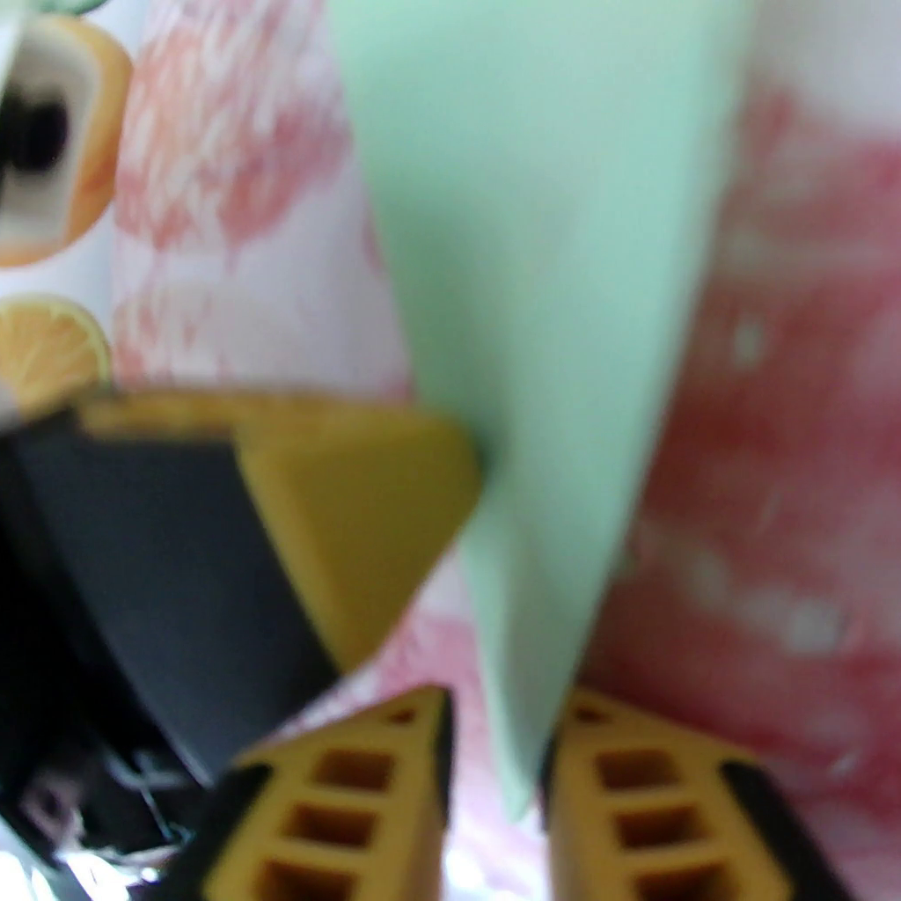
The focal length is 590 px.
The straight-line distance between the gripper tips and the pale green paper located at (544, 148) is nine centimetres.
